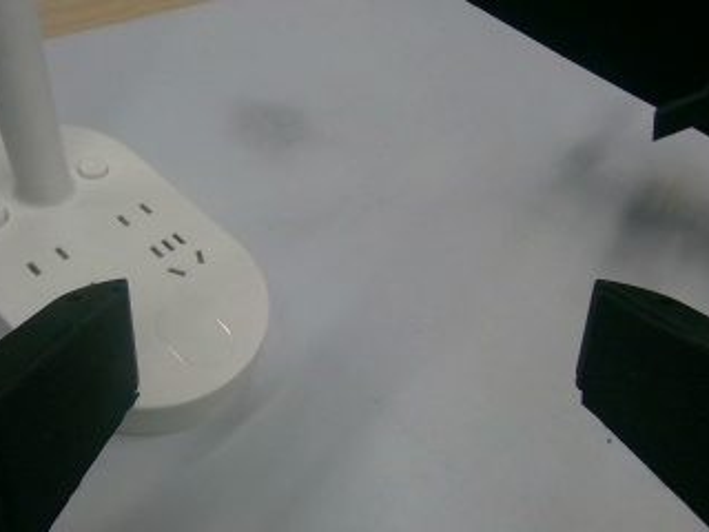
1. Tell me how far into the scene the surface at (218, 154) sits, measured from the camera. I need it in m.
0.308 meters
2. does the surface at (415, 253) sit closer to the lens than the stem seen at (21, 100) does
no
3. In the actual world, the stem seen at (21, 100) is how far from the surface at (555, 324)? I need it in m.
0.299 meters
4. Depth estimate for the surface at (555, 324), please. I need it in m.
0.307 meters
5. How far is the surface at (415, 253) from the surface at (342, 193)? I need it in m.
0.063 meters
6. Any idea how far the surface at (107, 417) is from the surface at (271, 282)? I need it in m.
0.186 meters
